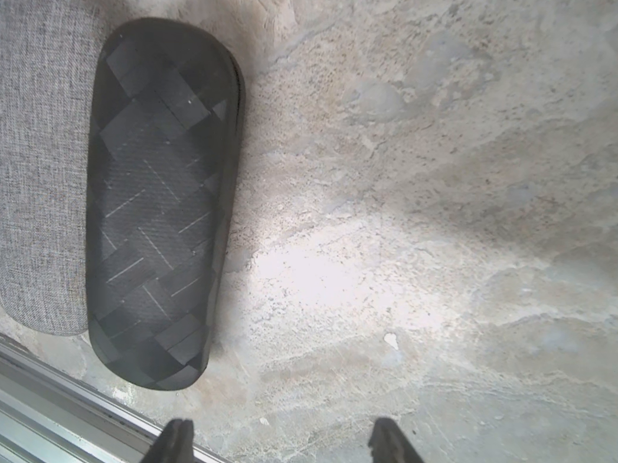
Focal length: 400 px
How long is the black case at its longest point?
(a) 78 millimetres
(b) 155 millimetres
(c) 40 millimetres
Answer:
(b)
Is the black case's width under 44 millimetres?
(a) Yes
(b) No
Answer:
(b)
